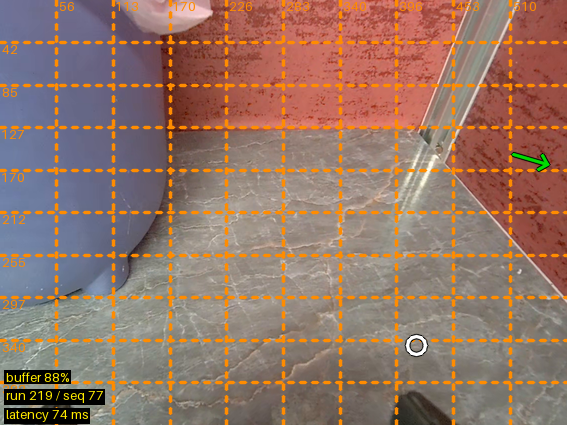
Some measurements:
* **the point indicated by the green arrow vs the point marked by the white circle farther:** The point indicated by the green arrow.
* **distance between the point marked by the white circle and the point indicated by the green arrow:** 243 mm.
